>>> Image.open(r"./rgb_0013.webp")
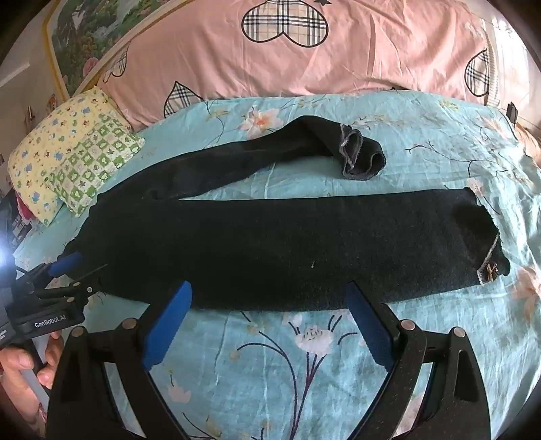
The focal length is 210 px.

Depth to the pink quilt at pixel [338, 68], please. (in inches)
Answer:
14.7 inches
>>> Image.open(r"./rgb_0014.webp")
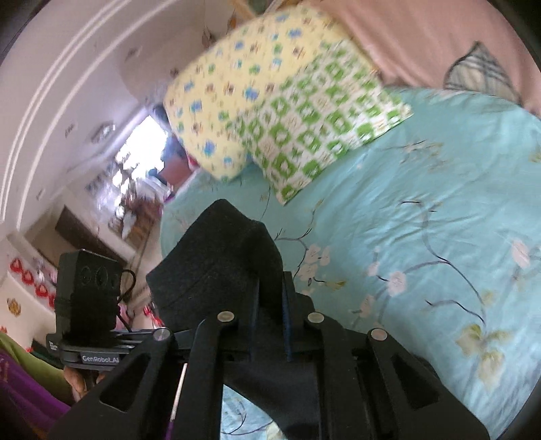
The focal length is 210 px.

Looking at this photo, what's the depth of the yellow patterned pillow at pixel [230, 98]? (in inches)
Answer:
16.4 inches
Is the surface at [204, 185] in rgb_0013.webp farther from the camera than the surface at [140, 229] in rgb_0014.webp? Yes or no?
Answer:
No
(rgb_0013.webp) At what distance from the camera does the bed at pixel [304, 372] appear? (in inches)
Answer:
4.2 inches
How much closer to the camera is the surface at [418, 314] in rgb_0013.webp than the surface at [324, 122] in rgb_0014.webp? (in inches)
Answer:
9.6 inches
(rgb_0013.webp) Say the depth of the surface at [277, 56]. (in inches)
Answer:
15.1 inches
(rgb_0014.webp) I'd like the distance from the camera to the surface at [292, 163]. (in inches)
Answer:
15.2 inches
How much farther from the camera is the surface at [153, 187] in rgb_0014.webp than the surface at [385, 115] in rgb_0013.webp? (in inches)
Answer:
134.7 inches
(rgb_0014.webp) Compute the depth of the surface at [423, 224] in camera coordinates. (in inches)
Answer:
7.9 inches
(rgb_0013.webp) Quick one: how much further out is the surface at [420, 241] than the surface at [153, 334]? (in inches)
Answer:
2.8 inches
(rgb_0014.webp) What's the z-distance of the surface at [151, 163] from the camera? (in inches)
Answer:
145.5 inches
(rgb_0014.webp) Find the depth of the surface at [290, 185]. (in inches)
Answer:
15.9 inches
